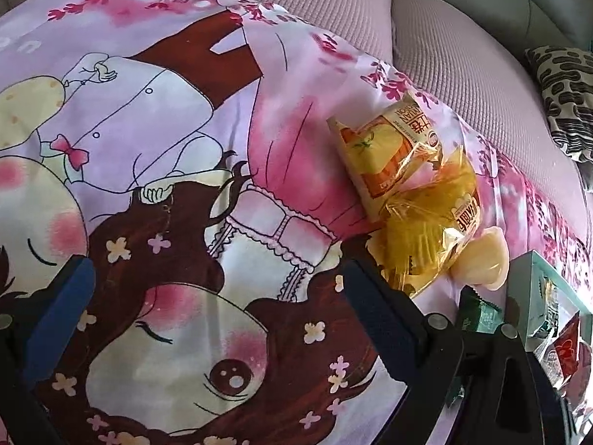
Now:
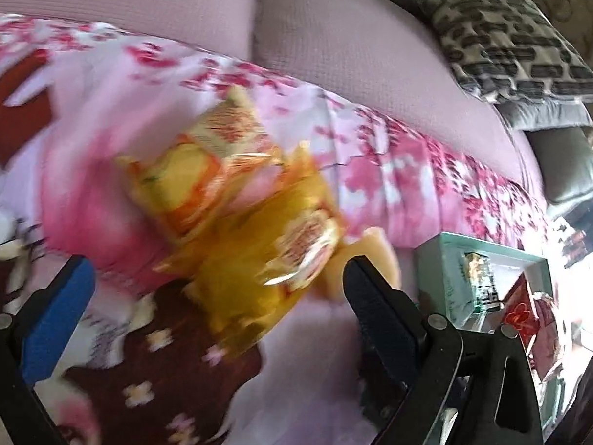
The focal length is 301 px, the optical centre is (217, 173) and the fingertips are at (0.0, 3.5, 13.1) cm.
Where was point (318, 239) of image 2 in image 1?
[473, 218]
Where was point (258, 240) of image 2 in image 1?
[439, 207]
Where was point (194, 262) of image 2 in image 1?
[380, 221]
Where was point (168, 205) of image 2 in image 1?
[371, 169]
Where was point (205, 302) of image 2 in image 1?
[380, 256]
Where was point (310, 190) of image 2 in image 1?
[469, 182]
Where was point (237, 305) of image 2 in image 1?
[418, 257]
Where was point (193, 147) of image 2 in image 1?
[392, 128]
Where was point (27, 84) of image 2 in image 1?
[227, 39]
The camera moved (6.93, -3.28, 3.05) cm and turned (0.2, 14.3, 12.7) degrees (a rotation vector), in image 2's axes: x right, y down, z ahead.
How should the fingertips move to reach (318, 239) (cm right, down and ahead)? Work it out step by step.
Same point in image 1: (473, 218)
Lens distortion: too large to triangulate
Depth by eye: about 12.9 cm
Right of the camera: about 4.6 cm
Down from the camera: about 3.0 cm
From the fingertips = (right, down, depth) - fingertips = (4.6, 3.0, 12.9) - (0.0, 3.5, 13.1) = (4.6, -0.5, -0.2) cm
Is that point where the fingertips would close? maybe
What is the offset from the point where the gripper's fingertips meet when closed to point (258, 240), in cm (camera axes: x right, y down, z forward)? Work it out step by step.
Same point in image 1: (439, 207)
Lens distortion: too large to triangulate
Depth by eye: about 12.5 cm
Right of the camera = (x - centre x) * depth / focal length = (258 - 217) * 12.5 / 301 = 1.7 cm
Down from the camera = (y - centre y) * depth / focal length = (240 - 173) * 12.5 / 301 = 2.8 cm
From the fingertips = (right, down, depth) - fingertips = (1.7, 2.8, 12.5) - (0.0, 3.5, 13.1) = (1.7, -0.7, -0.6) cm
Is that point where the fingertips would close? yes
